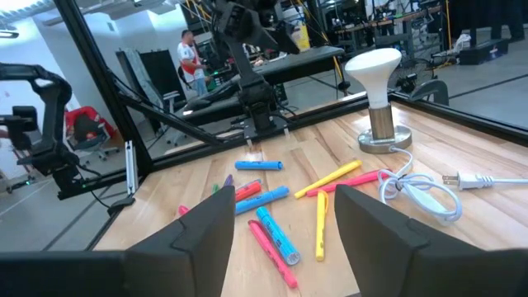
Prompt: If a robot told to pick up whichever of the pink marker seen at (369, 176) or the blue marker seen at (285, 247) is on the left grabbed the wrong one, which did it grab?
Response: The pink marker

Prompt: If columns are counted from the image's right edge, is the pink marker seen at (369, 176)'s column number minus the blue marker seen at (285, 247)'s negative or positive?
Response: Negative

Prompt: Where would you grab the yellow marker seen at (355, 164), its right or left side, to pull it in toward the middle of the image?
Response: Left

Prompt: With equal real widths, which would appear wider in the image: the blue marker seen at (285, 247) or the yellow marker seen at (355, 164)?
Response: The blue marker

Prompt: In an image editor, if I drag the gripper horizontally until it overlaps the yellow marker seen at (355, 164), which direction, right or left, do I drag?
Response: Right

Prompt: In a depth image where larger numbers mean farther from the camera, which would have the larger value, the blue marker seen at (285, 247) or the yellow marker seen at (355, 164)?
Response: The yellow marker

